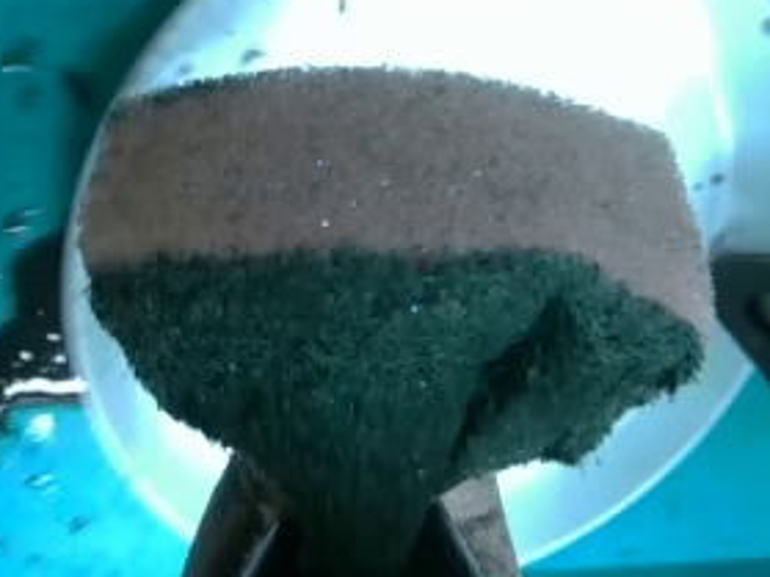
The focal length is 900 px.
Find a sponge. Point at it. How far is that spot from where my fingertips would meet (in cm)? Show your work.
Where the fingertips would meet: at (348, 535), depth ≈ 9.5 cm
Sponge: at (396, 252), depth ≈ 6.8 cm
Forward = object depth − fingertip depth = 6.8 − 9.5 = -2.7 cm
Right of the fingertips ≈ 0.4 cm
Down from the fingertips ≈ -3.1 cm
Total distance = √(forward² + right² + down²) = √((-2.7)² + 0.4² + (-3.1)²) = 4.1 cm
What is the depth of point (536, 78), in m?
0.219
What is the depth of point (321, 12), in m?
0.197
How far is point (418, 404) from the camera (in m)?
0.074
